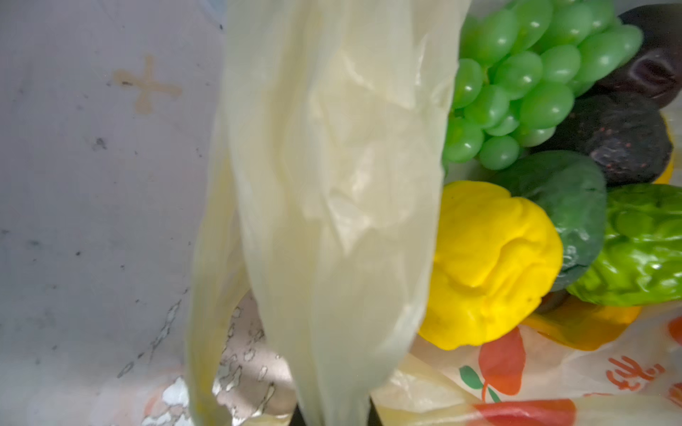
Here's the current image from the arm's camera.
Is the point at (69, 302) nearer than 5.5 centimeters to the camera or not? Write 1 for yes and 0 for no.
0
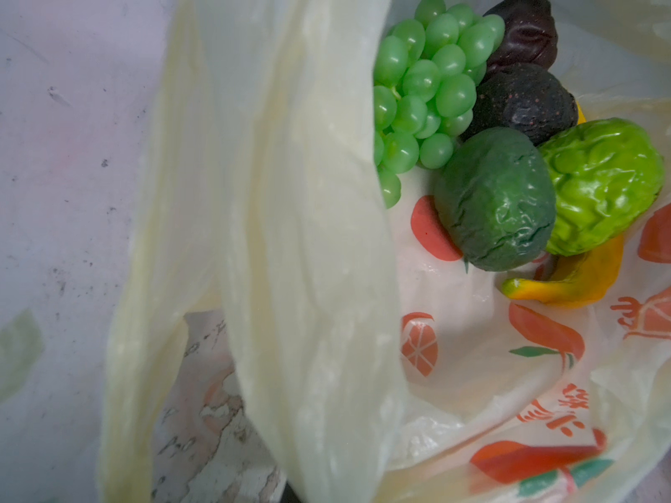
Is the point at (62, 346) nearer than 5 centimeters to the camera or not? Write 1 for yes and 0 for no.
0
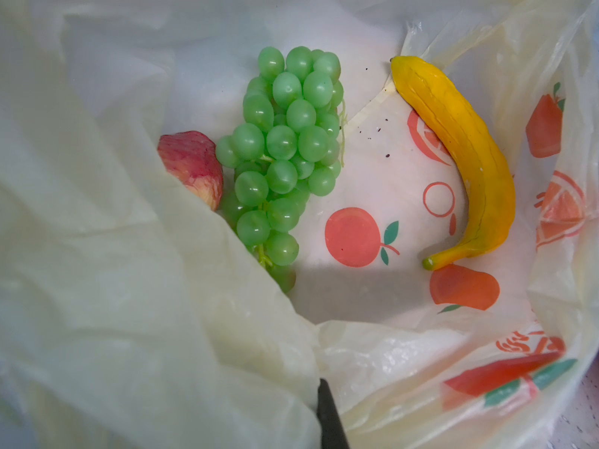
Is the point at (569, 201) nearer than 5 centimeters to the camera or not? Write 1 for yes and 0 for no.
0
